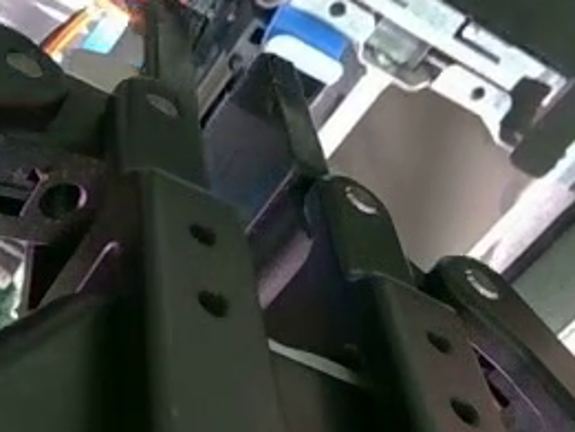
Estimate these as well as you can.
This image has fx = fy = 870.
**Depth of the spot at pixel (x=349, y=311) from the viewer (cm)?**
Approx. 11.1 cm.

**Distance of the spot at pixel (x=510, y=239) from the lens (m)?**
Approx. 0.197 m.

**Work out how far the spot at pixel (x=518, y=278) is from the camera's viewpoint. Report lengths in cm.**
Approx. 19.7 cm.

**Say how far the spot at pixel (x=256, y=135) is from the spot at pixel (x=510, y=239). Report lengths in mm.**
Approx. 69 mm.

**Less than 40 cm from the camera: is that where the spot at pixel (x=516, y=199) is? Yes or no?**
Yes.

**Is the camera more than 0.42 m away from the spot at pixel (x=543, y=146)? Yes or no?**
No.

